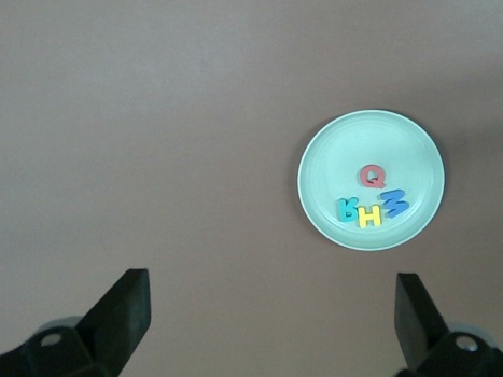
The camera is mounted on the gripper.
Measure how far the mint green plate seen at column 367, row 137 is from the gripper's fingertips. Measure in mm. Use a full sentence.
The mint green plate sits 437 mm from the gripper's fingertips.
